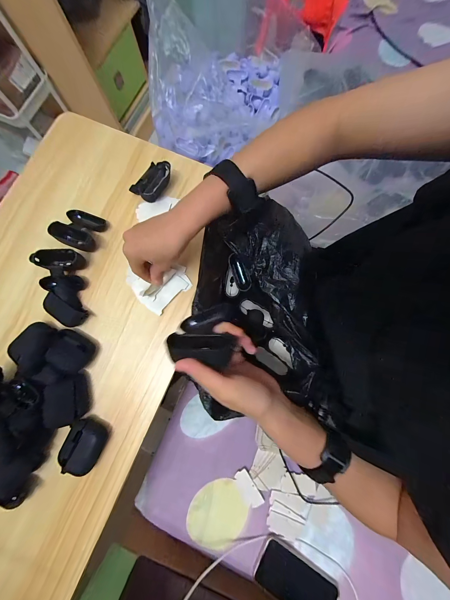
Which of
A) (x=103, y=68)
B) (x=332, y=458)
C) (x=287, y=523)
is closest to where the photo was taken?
(x=332, y=458)

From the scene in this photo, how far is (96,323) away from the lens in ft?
1.180

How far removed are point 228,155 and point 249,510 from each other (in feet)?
2.677

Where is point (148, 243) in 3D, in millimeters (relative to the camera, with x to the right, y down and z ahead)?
(-92, -68, 271)

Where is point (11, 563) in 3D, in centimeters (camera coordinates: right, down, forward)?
(-28.1, 34.7, 29.7)

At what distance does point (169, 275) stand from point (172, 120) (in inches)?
21.32

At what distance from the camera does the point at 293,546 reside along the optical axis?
0.424 meters

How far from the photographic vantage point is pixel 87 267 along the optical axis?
1.224 feet

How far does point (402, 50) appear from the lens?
646mm

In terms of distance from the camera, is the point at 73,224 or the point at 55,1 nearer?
the point at 73,224

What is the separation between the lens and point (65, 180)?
0.408 meters

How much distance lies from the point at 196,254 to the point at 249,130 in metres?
0.511

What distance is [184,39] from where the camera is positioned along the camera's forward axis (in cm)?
52.8

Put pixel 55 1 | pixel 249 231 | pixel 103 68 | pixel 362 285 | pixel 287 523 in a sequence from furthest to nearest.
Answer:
pixel 103 68
pixel 55 1
pixel 287 523
pixel 249 231
pixel 362 285

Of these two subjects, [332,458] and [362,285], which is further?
[362,285]

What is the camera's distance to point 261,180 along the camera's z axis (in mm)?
255

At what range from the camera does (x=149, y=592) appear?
1.124ft

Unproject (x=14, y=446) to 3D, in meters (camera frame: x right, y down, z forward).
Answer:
(-0.258, 0.179, 0.278)

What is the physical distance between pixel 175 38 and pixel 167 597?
1.080 metres

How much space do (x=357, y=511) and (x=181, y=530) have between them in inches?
14.13

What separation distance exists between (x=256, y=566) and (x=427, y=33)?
1.355 m

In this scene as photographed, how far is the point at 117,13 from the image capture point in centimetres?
93.9
